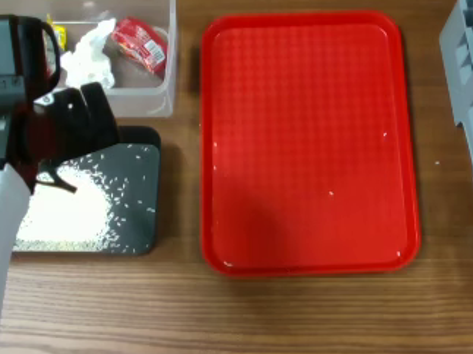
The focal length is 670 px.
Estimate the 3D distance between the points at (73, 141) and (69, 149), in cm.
1.0
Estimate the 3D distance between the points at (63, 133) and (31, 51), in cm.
9.9
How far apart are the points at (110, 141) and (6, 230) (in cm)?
23.5
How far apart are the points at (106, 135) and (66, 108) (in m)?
0.05
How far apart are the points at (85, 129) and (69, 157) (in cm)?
3.2
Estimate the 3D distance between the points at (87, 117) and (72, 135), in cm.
2.3
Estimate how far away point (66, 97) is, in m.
0.66
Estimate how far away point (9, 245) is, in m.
0.49
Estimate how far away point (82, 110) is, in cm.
66.8
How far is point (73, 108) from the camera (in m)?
0.67
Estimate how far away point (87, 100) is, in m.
0.69
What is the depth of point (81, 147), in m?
0.67
